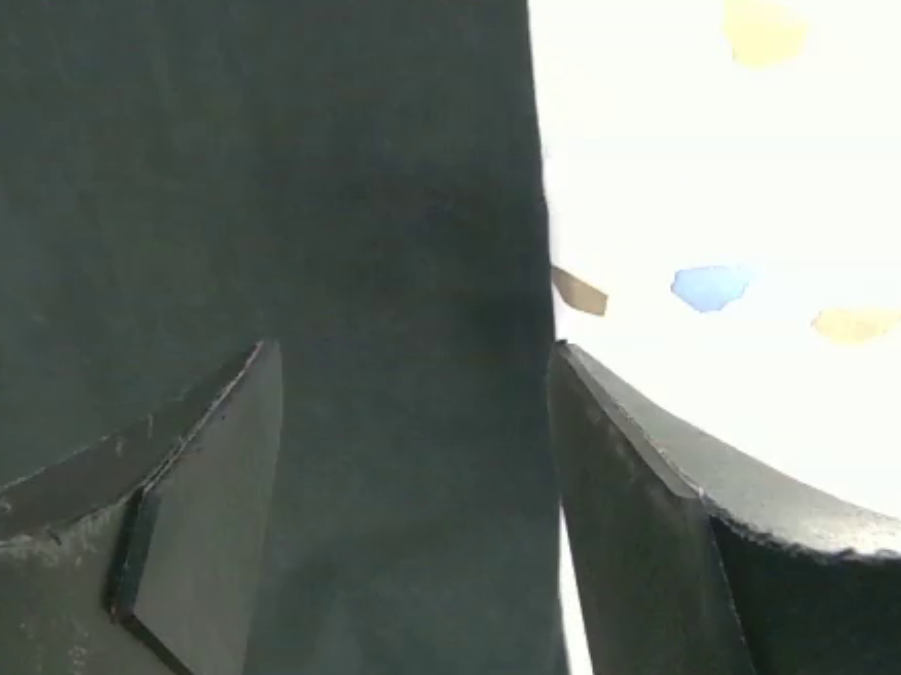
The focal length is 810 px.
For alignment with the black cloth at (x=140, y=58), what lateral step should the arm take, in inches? Best guess: 2.7 in left.
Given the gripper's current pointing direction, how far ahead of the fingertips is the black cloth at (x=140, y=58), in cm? 8.9 cm.
